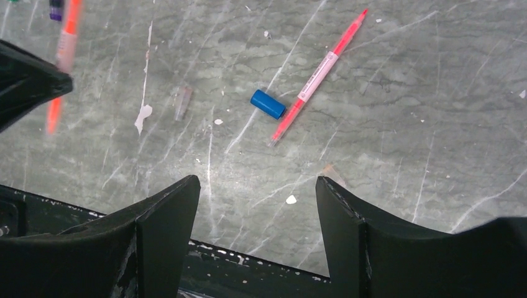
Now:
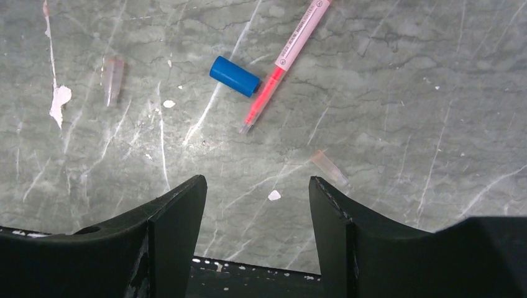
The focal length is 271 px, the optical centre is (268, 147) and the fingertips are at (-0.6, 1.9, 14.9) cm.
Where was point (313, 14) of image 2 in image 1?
[326, 64]
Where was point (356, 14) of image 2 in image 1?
[358, 65]
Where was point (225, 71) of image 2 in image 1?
[261, 100]
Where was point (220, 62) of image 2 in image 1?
[258, 94]
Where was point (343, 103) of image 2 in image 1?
[348, 129]
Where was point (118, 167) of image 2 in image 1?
[174, 167]
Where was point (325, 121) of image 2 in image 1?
[334, 141]
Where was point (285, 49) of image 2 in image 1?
[305, 87]
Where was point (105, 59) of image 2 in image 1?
[179, 88]
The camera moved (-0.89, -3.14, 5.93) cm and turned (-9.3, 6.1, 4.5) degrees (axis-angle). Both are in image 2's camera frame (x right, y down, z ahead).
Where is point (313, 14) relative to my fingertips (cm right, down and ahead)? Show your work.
In image 1: (326, 64)
Lens distortion: small
With the camera's turn undone = (326, 64) rotated by (9.3, -6.1, -4.5) degrees = (290, 11)
Disparity in x = 290 − 313 = -23 px
Pixels from centre = 290 − 268 = 22 px
Depth = (focal length × move right − pixels from centre × move ahead) / disparity = (271 × (-0.89) − 22 × 5.93) / (-23) = (-241.19 − 130.46) / (-23) = -371.65 / (-23) = 16.2 cm
Right of the camera = (x − centre x) × depth / focal length = (313 − 268) × 16.2 / 271 = 2.7 cm
Down from the camera = (y − centre y) × depth / focal length = (14 − 147) × 16.2 / 271 = -8.0 cm
Offset = (right, down, depth) − fingertips = (2.7, -8.0, 16.2) − (-0.6, 1.9, 14.9) = (3.3, -9.9, 1.3) cm
Would the fingertips close on that exact spot? no
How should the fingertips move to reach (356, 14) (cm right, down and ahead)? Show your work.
In image 1: (358, 65)
Lens distortion: small
With the camera's turn undone = (358, 65) rotated by (9.3, -6.1, -4.5) degrees = (323, 11)
Disparity in x = 323 − 356 = -33 px
Pixels from centre = 323 − 268 = 55 px
Depth = (focal length × move right − pixels from centre × move ahead) / disparity = (271 × (-0.89) − 55 × 5.93) / (-33) = (-241.19 − 326.15) / (-33) = -567.34 / (-33) = 17.2 cm
Right of the camera ≈ 5.7 cm
Down from the camera ≈ -8.6 cm
Offset = (right, down, depth) − fingertips = (5.7, -8.6, 17.2) − (-0.6, 1.9, 14.9) = (6.3, -10.5, 2.3) cm
Would the fingertips close on that exact spot? no
